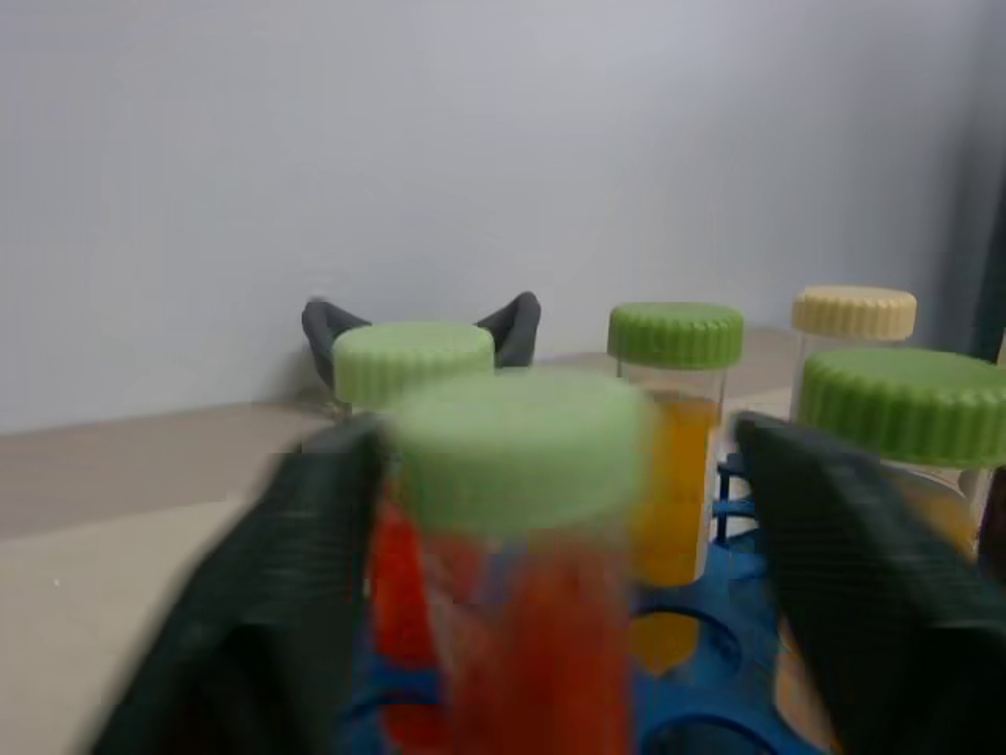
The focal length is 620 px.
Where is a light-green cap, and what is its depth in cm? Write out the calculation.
Location: (389, 360)
Edge pixels: (335, 372), (493, 354)
Apparent span = √((493 - 335)² + (372 - 354)²) = 159 px
Physical span ≈ 3.2 cm
Depth = focal length × physical span / apparent span = 620 × 3.2 / 159 = 12.5 cm
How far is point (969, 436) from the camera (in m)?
0.10
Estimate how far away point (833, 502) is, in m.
0.07
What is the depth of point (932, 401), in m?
0.10
